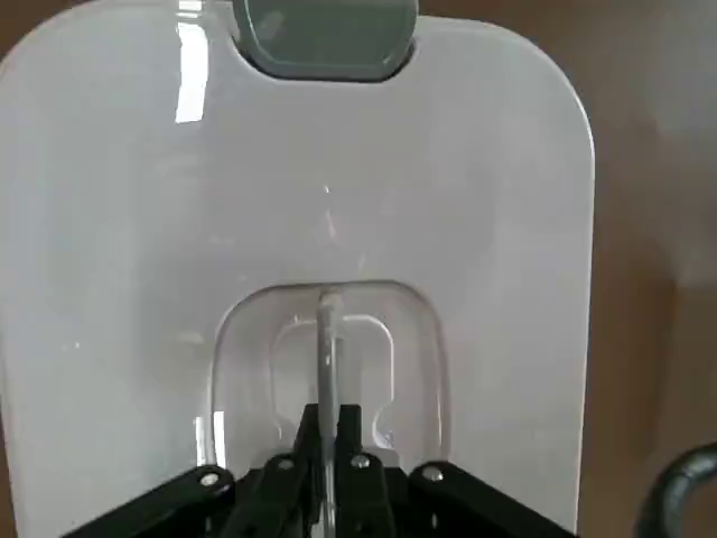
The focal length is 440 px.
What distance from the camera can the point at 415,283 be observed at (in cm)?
17.0

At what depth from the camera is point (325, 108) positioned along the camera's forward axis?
0.154 metres

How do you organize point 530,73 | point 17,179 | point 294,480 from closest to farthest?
1. point 294,480
2. point 17,179
3. point 530,73

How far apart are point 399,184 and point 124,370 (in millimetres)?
120

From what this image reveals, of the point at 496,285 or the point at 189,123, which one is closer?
the point at 189,123

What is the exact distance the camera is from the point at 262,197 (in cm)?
15.4

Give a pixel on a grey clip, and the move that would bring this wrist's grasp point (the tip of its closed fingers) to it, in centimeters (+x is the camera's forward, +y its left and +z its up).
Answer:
(325, 34), offset (-0.7, 0.3, 13.6)

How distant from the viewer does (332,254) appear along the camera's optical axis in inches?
6.38

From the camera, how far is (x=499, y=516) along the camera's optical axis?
0.282 feet

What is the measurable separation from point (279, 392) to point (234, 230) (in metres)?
0.064

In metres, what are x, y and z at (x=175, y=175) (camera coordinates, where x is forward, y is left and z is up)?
(0.148, 0.063, 0.033)

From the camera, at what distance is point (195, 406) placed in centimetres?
16.0

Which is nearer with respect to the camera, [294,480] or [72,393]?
[294,480]

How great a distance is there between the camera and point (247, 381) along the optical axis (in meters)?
0.163

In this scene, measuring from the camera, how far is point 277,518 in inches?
3.27

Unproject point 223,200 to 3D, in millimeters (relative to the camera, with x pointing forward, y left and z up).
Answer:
(152, 48, 25)

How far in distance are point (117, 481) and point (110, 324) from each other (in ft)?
0.196

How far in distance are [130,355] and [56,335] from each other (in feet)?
0.080
